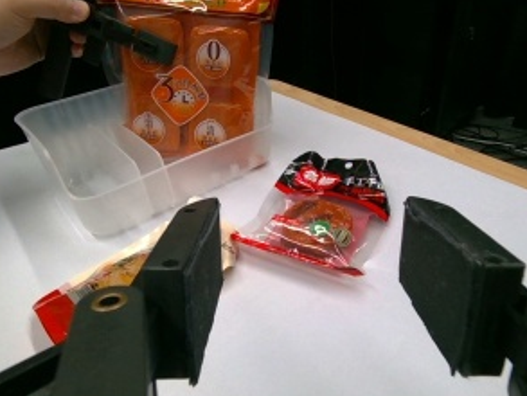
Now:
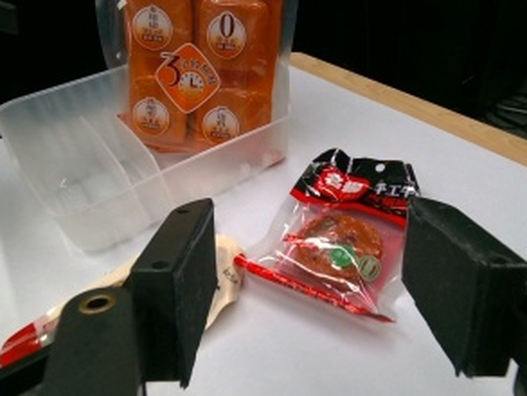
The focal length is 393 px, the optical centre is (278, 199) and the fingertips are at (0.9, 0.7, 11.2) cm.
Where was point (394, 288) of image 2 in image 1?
[363, 254]
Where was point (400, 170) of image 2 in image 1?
[364, 166]
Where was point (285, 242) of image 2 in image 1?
[272, 221]
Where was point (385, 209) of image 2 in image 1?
[354, 196]
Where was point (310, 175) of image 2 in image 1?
[290, 172]
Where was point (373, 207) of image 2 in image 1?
[344, 195]
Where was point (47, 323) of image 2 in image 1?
[70, 288]
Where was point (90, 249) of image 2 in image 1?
[101, 234]
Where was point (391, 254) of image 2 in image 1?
[360, 228]
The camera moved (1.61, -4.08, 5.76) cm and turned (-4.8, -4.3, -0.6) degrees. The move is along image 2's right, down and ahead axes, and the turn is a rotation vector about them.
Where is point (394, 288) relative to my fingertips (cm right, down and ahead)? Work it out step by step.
In image 1: (363, 254)
Lens distortion: small
Without the rotation = (363, 254) rotated by (4.8, 4.3, 0.6) degrees = (393, 223)
Parallax in y = 223 - 288 = -65 px
Pixels from centre = 223 - 199 = 24 px
Depth = (focal length · move down - pixels from centre · move ahead) / parallax = (393 · (-4.08) - 24 · 5.76) / (-65) = (-1603.44 - 138.24) / (-65) = -1741.68 / (-65) = 26.8 cm
Right of the camera = (x - centre x) · depth / focal length = (394 - 278) · 26.8 / 393 = 7.9 cm
Down from the camera = (y - centre y) · depth / focal length = (288 - 199) · 26.8 / 393 = 6.1 cm
From the fingertips = (right, down, depth) - fingertips = (7.9, 6.1, 26.8) - (0.9, 0.7, 11.2) = (7.0, 5.4, 15.6) cm
Between the fingers? no
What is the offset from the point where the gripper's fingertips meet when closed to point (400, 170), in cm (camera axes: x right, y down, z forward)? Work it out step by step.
In image 1: (364, 166)
Lens distortion: small
Without the rotation = (364, 166) rotated by (4.8, 4.3, 0.6) degrees = (397, 133)
Parallax in y = 133 - 170 = -37 px
Pixels from centre = 133 - 199 = -66 px
Depth = (focal length · move down - pixels from centre · move ahead) / parallax = (393 · (-4.08) - (-66) · 5.76) / (-37) = (-1603.44 - (-380.16)) / (-37) = -1223.28 / (-37) = 33.1 cm
Right of the camera = (x - centre x) · depth / focal length = (400 - 278) · 33.1 / 393 = 10.3 cm
Down from the camera = (y - centre y) · depth / focal length = (170 - 199) · 33.1 / 393 = -2.4 cm
From the fingertips = (right, down, depth) - fingertips = (10.3, -2.4, 33.1) - (0.9, 0.7, 11.2) = (9.4, -3.1, 21.9) cm
Between the fingers? no
